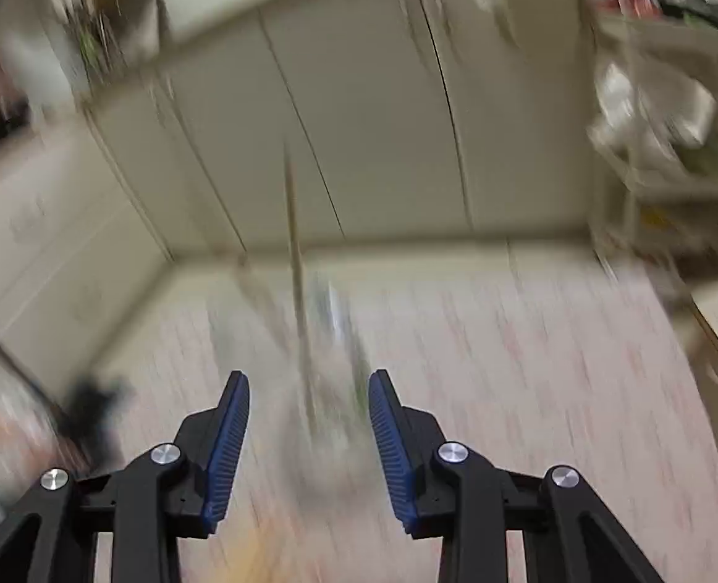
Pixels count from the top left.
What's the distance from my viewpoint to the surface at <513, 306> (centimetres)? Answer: 29.8 centimetres from the camera.
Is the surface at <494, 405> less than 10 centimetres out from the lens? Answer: No.
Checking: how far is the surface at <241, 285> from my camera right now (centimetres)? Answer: 121.6 centimetres or so.
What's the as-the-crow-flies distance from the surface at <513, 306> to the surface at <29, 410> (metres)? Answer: About 0.900 metres, straight-line.
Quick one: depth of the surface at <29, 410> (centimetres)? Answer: About 55.7 centimetres from the camera.
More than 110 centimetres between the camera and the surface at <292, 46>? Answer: No.
